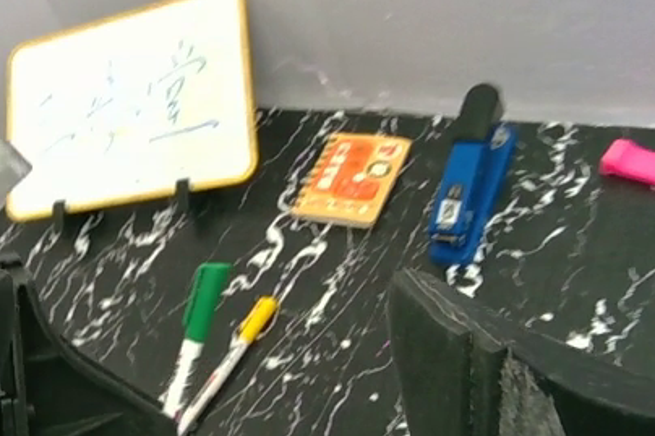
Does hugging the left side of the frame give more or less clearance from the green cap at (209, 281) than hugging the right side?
less
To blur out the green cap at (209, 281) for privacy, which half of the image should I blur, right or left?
left
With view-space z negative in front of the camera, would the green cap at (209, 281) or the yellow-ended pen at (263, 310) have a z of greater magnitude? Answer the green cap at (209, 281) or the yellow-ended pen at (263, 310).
the yellow-ended pen
